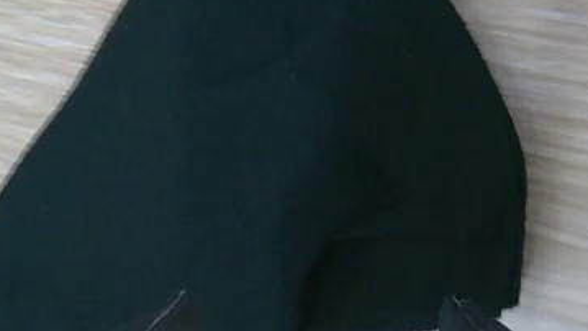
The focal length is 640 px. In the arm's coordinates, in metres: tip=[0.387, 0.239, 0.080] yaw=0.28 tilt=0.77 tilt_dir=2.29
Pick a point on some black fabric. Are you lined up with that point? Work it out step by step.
Black fabric: pixel (282, 141)
Going straight down, the gripper lands at: (389, 251)
Offset right in the picture ~ -0.036 m
Offset up in the picture ~ 0.033 m
Picture right, in the arm's axes = (cos(yaw), sin(yaw)) = (cos(0.28), sin(0.28)) = (0.961, 0.276)
Picture up, in the arm's axes = (-sin(yaw), cos(yaw)) = (-0.276, 0.961)
Move = offset right * picture right + offset up * picture up = -0.036 * (0.961, 0.276) + 0.033 * (-0.276, 0.961) = (-0.044, 0.022) m
Target = tip + move = (0.387, 0.239) + (-0.044, 0.022) = (0.343, 0.261) m
Distance to move = sqrt((-0.044)**2 + 0.022**2) = 0.049 m
Lined up (within 0.02 m)? 0.049 >= 0.02, so no
